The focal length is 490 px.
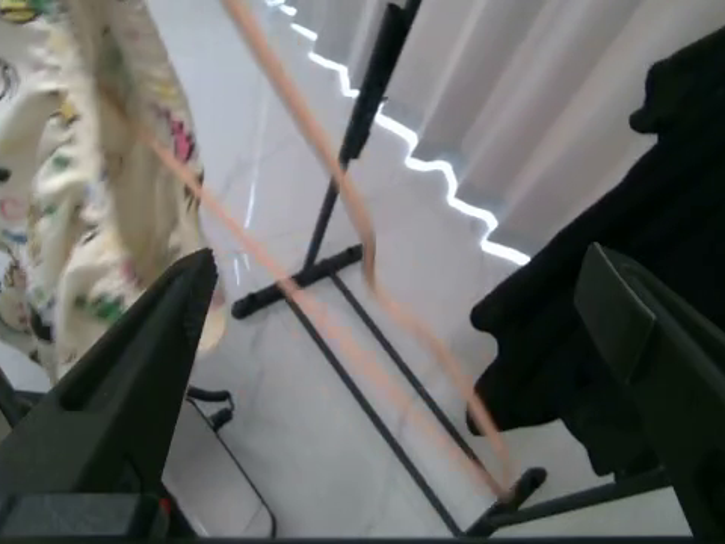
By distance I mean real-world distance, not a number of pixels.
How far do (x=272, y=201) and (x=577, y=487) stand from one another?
3.526 ft

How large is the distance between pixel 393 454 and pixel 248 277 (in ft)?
1.82

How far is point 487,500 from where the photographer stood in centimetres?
110.8

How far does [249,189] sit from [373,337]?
0.55 m

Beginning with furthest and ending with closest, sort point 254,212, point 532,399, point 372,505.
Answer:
point 254,212, point 372,505, point 532,399

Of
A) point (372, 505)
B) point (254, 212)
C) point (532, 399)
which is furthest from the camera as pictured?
point (254, 212)

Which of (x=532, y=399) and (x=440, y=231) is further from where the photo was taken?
(x=440, y=231)

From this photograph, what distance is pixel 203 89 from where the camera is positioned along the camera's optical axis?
1.51 meters

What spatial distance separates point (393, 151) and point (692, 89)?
1.06 meters

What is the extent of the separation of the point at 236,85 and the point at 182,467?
1.22 m

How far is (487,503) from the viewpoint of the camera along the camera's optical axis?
110.3 cm

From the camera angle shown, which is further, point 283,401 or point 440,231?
point 440,231

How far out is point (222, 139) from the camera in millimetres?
1438

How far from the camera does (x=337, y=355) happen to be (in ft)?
3.94

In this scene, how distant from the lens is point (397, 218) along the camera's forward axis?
1469 mm

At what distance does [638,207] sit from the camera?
605mm

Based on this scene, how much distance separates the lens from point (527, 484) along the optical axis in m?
1.13

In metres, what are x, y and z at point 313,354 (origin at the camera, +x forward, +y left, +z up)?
(1.184, 0.120, -0.199)

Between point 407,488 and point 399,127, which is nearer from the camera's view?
point 407,488

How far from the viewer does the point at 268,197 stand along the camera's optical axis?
1.39 meters

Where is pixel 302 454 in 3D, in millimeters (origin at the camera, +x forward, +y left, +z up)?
(1060, 131, -396)

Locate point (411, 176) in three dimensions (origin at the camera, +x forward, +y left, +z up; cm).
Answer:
(156.2, -15.6, 30.8)

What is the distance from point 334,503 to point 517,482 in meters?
0.44
